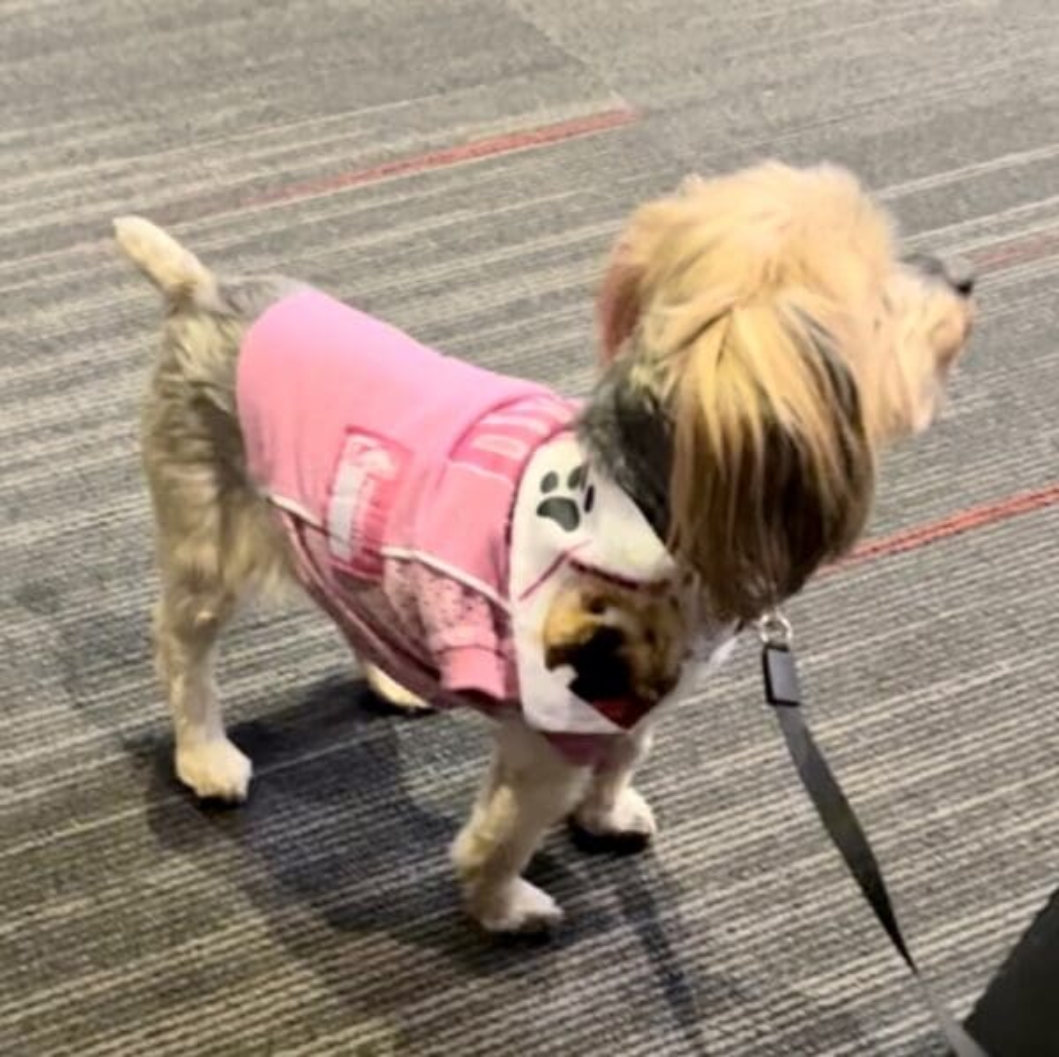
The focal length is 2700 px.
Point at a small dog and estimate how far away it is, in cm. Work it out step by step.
Location: (539, 487)
Edge pixels: (157, 622), (969, 325)
Size in the image = √((969 - 157)² + (622 - 325)²) = 865 px
True size ≈ 41.1 cm
Distance from the camera = focal length × true size / size in the image = 2700 × 41.1 / 865 = 128.3 cm
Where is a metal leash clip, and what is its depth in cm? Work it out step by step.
Location: (779, 660)
Edge pixels: (772, 611), (786, 706)
Size in the image = √((786 - 772)² + (706 - 611)²) = 96 px
True size ≈ 4.6 cm
Distance from the camera = focal length × true size / size in the image = 2700 × 4.6 / 96 = 129.4 cm
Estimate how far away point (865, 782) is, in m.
1.573
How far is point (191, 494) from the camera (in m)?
1.431
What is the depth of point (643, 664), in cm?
127.2
